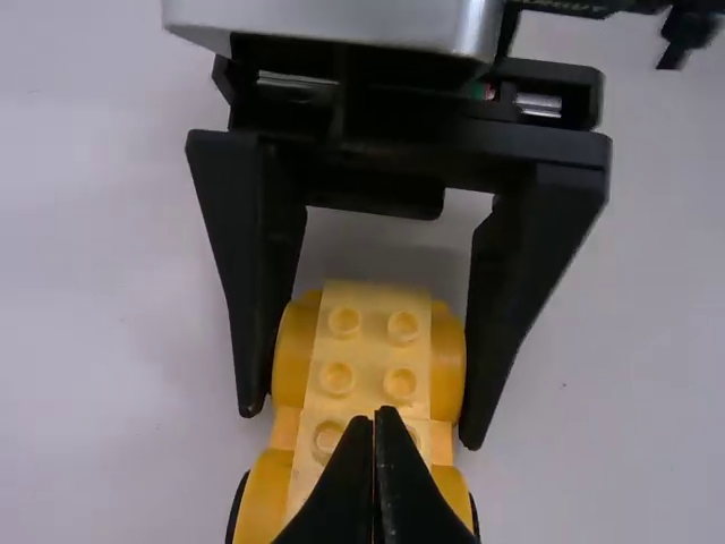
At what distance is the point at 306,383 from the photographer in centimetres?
12.3

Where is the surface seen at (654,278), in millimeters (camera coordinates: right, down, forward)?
(121, 1, 188)

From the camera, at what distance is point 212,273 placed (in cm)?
17.6

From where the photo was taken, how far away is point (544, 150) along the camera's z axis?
0.10 meters

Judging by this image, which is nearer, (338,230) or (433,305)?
(433,305)

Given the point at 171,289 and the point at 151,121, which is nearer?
the point at 171,289

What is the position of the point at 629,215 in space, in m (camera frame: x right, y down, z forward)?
(0.122, -0.029, 0.208)

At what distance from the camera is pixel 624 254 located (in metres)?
0.20

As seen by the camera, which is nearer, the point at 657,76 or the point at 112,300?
the point at 112,300

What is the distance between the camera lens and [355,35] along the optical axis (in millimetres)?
67

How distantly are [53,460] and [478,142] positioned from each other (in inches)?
6.05

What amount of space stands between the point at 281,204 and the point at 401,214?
4.3 cm

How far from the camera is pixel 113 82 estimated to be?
0.795 ft

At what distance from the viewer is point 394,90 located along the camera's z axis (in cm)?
10.5

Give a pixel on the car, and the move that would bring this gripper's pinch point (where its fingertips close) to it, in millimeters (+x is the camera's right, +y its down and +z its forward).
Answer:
[369, 374], offset (-1, -9, 20)

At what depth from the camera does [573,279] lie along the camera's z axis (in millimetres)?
185

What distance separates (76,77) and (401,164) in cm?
23.0

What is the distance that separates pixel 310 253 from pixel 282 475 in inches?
3.79
